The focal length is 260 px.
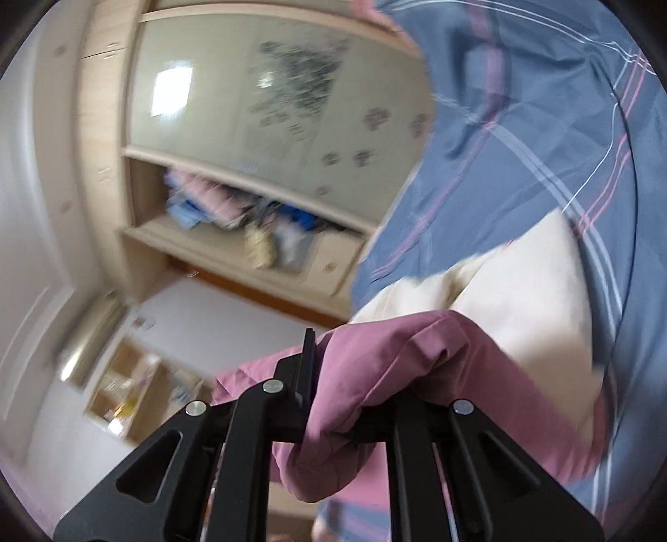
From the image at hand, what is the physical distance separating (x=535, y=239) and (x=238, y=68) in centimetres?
108.1

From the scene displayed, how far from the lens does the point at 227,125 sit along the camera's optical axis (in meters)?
0.891

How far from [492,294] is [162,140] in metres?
1.401

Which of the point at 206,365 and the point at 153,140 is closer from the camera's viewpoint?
the point at 153,140

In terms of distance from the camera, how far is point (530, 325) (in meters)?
0.186

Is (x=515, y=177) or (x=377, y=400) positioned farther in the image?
(x=515, y=177)

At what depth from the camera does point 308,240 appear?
1339 mm

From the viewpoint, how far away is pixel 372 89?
74.5cm

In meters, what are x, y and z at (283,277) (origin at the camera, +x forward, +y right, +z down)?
(1.510, -0.277, 0.030)

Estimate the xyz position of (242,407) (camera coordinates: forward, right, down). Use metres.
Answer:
(0.071, -0.028, 0.043)

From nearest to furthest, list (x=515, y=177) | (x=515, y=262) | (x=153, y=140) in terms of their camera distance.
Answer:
1. (x=515, y=262)
2. (x=515, y=177)
3. (x=153, y=140)

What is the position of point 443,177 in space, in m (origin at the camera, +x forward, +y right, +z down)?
(0.538, 0.269, -0.224)

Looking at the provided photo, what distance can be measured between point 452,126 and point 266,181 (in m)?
0.797

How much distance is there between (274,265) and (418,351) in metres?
1.442

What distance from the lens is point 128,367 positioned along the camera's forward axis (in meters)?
1.598

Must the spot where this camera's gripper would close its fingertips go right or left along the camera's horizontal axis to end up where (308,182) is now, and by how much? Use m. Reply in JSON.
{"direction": "left", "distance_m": 0.090}

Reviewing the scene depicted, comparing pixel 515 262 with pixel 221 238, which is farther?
pixel 221 238

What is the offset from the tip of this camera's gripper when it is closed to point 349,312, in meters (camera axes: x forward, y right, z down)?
(1.386, 0.113, 0.204)

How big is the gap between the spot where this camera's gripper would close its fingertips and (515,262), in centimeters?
23.8

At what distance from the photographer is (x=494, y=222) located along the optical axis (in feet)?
1.060

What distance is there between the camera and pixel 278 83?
2.507ft

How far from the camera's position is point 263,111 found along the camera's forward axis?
0.846 metres

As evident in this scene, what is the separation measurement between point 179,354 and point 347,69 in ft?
7.328

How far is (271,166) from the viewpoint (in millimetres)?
1003

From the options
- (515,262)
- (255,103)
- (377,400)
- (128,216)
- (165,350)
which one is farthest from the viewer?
(165,350)

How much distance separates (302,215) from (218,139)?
53.2cm

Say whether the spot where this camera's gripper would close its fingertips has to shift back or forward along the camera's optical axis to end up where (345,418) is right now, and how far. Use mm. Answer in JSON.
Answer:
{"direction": "back", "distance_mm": 58}
